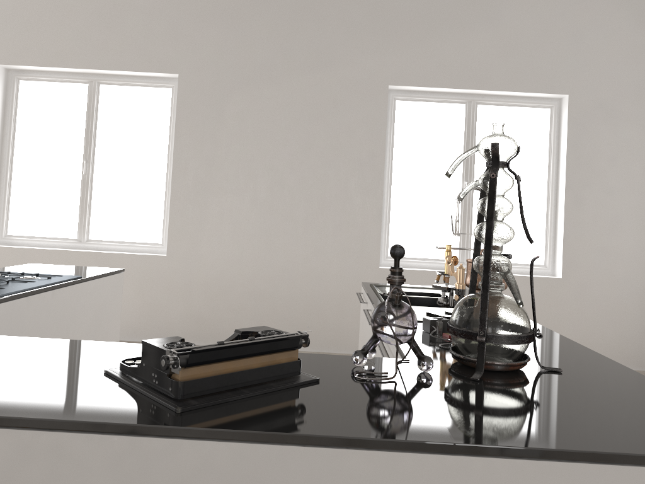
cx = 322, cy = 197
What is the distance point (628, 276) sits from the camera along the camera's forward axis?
209 inches

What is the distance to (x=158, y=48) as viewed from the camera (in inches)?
214

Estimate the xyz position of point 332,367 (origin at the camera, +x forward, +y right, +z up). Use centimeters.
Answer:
(138, 3, -42)

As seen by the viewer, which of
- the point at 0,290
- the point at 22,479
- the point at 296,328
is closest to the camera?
the point at 22,479

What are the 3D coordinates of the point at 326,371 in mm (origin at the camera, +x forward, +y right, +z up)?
(1341, 10, -419)

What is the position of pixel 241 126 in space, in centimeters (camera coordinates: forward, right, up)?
(540, -79, 68)

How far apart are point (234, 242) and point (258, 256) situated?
0.27 meters

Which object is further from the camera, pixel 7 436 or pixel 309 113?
pixel 309 113

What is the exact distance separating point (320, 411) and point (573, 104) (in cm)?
513

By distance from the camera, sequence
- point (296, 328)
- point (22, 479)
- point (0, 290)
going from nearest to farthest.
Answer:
point (22, 479) < point (0, 290) < point (296, 328)

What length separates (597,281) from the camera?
209 inches

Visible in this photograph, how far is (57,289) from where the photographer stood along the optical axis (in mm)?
2554

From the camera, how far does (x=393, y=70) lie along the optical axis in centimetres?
542

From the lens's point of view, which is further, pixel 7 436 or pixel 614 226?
pixel 614 226

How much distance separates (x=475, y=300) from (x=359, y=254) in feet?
12.4

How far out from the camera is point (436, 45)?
542 cm

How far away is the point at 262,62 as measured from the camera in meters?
5.43

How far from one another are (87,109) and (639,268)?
5617 mm

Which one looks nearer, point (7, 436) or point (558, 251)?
point (7, 436)

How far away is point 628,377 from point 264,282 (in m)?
4.14

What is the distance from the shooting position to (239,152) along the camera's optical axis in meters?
5.40

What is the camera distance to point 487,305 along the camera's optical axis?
140 cm

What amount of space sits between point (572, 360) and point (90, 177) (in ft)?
16.5
